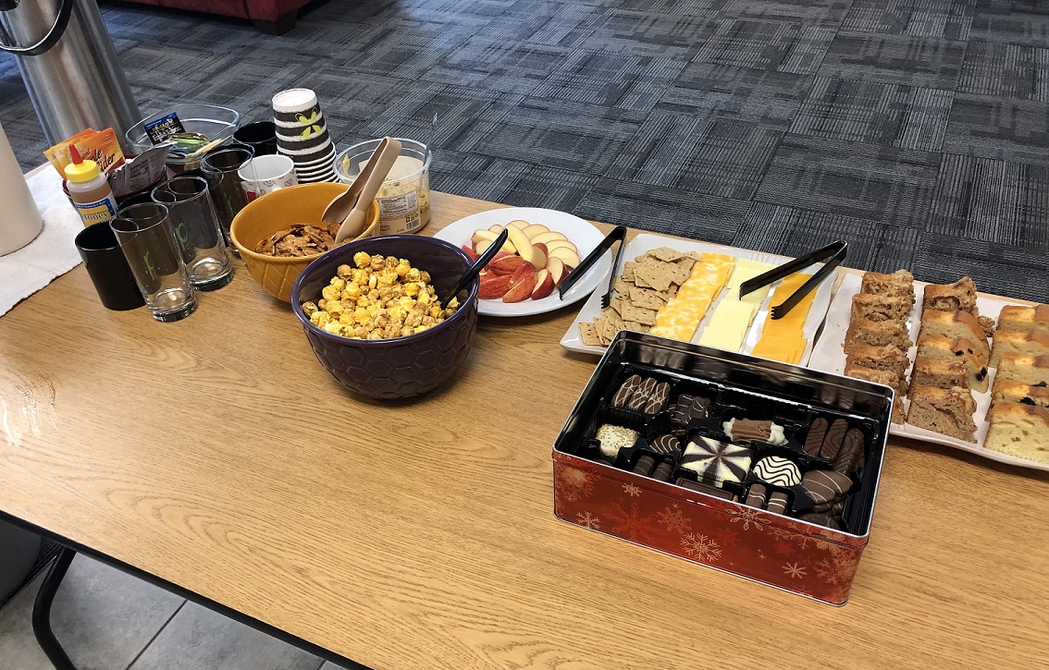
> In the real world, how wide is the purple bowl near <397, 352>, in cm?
Something like 17.0 cm.
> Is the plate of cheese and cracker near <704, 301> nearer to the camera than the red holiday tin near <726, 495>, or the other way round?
The red holiday tin is closer to the camera.
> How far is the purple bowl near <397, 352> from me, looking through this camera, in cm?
It's about 111.7 cm away.
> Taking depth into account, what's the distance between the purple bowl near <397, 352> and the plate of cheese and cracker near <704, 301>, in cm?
Best guess: 34.2 cm.
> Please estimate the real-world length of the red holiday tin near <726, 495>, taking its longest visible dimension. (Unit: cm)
Somewhere around 28.0 cm.
